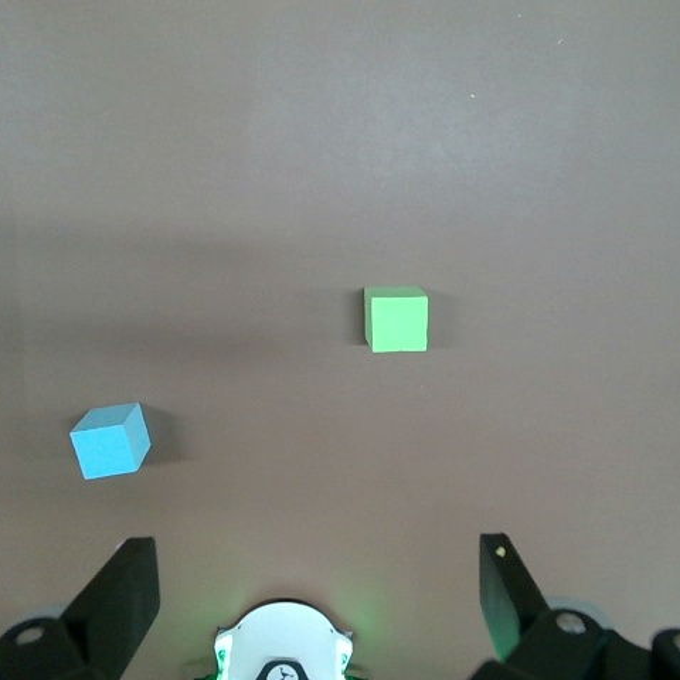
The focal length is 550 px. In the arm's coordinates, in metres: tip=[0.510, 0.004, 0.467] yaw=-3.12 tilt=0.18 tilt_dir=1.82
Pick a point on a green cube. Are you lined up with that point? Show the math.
Green cube: pixel (395, 310)
Where the gripper would land: (324, 276)
Error right in the picture ~ 0.073 m
Error up in the picture ~ -0.028 m
Picture right, in the arm's axes = (cos(yaw), sin(yaw)) = (cos(-3.12), sin(-3.12)) = (-1.000, -0.022)
Picture up, in the arm's axes = (-sin(yaw), cos(yaw)) = (0.022, -1.000)
Move = error right * picture right + error up * picture up = 0.073 * (-1.000, -0.022) + (-0.028) * (0.022, -1.000) = (-0.074, 0.026) m
Goal = tip + move = (0.510, 0.004) + (-0.074, 0.026) = (0.436, 0.030) m
Distance to move = sqrt((-0.074)**2 + 0.026**2) = 0.078 m
Lined up (within 0.02 m)? 0.078 >= 0.02, so no
